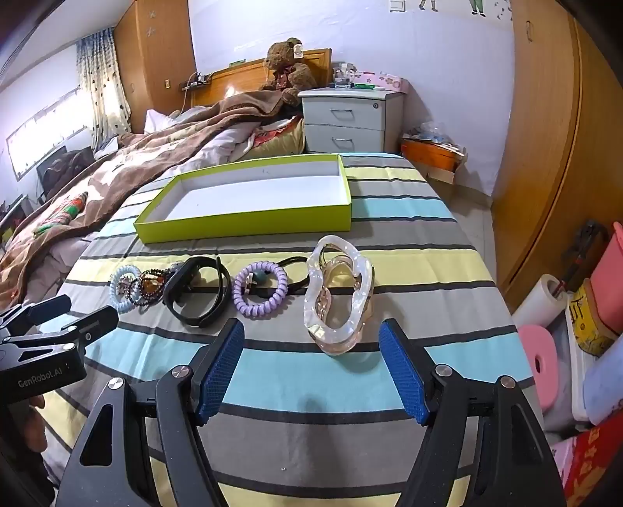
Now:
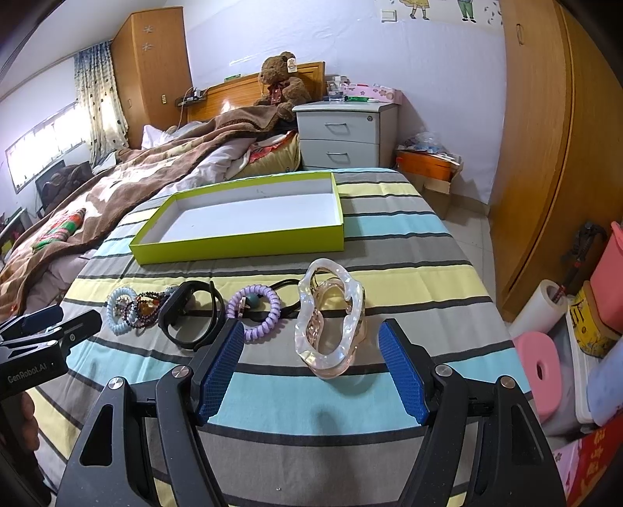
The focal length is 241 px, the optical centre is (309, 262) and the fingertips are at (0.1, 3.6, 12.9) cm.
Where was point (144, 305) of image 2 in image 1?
[148, 283]
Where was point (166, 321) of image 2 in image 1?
[170, 297]
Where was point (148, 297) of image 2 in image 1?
[152, 274]
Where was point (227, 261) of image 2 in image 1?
[232, 239]
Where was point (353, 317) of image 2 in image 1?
[362, 292]
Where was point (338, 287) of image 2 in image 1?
[346, 264]
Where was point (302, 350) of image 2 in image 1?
[311, 323]
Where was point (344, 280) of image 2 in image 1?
[352, 258]
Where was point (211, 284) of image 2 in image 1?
[218, 260]
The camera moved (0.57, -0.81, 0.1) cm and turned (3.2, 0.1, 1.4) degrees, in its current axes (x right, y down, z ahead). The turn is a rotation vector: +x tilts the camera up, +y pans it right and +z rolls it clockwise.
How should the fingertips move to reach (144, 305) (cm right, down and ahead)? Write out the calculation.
Same point in image 1: (148, 283)
Lens distortion: too large to triangulate
Estimated depth ≈ 20.5 cm
Right of the camera ≈ -17.3 cm
Down from the camera ≈ 4.6 cm
Offset = (right, down, depth) - fingertips = (-17.3, 4.6, 20.5) - (0.1, 3.6, 12.9) = (-17.4, 1.0, 7.6) cm
Between the fingers? no
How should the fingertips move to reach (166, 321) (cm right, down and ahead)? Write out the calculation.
Same point in image 1: (170, 297)
Lens distortion: too large to triangulate
Estimated depth ≈ 17.6 cm
Right of the camera ≈ -12.4 cm
Down from the camera ≈ 5.1 cm
Offset = (right, down, depth) - fingertips = (-12.4, 5.1, 17.6) - (0.1, 3.6, 12.9) = (-12.5, 1.5, 4.7) cm
Between the fingers? no
